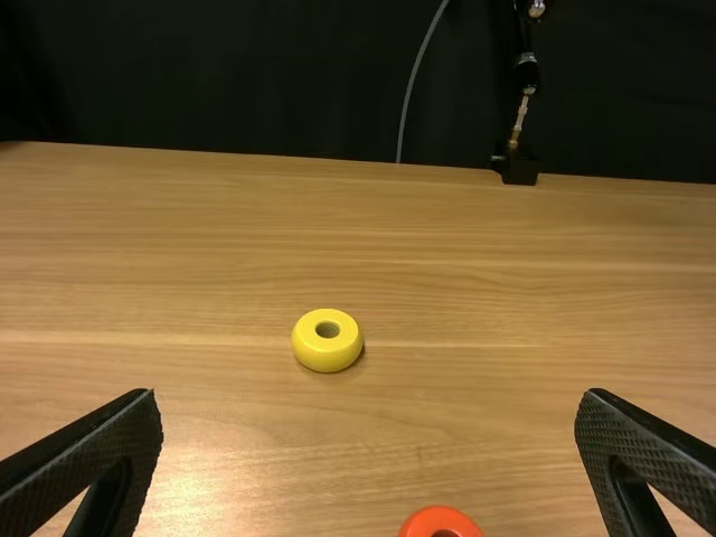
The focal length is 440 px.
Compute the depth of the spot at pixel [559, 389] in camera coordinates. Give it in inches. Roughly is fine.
Estimated at 12 in.
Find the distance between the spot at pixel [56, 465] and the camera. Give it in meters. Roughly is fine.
0.06 m or so.
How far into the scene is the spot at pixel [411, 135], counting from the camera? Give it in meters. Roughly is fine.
0.66 m.
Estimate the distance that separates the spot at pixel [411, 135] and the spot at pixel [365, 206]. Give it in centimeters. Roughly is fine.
approx 22 cm
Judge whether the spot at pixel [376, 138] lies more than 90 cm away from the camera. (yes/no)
No
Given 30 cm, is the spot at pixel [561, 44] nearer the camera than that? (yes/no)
No
